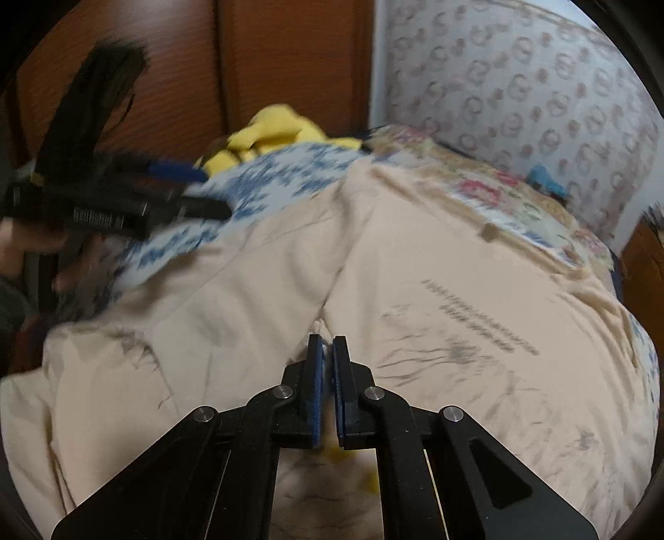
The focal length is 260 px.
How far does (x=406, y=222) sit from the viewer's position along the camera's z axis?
22.8cm

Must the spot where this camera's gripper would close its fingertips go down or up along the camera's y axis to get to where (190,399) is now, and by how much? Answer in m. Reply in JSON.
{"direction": "down", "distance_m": 0.033}

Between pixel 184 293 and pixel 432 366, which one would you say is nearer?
pixel 432 366

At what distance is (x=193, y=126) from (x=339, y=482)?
0.914 meters

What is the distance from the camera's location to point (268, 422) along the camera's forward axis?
0.063m

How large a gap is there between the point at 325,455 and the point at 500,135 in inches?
82.34

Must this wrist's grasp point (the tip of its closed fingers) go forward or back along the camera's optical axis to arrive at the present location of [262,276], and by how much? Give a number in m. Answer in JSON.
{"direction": "forward", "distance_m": 0.047}

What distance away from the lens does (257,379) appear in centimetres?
12.8

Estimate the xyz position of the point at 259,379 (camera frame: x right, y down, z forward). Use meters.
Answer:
(-0.035, 0.057, 0.128)

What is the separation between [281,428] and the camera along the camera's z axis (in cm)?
6.5

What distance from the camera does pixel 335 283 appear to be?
170 millimetres

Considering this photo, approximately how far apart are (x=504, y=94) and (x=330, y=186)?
1921 mm

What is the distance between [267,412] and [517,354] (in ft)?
0.539

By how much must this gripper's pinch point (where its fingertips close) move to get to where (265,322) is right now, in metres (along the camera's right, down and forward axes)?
(-0.037, -0.008, 0.023)

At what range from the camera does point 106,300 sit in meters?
0.165

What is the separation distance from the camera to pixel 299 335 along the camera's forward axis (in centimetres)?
14.6

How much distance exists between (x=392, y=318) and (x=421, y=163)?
1.078 meters

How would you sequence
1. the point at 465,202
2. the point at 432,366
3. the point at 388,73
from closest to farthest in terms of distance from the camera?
1. the point at 432,366
2. the point at 465,202
3. the point at 388,73

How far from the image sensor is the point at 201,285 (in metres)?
0.170

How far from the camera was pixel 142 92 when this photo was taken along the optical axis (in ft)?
1.469

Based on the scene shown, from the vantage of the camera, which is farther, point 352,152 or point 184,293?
point 352,152

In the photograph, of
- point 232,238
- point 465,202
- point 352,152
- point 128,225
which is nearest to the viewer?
point 128,225

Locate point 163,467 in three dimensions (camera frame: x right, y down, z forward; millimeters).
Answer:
(-43, 51, 43)

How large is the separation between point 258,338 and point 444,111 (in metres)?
2.141

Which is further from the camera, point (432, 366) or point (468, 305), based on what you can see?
point (468, 305)

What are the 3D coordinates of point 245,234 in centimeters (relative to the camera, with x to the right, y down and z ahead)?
(-6.9, -3.6, 21.5)

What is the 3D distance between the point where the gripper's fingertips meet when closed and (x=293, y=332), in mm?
27
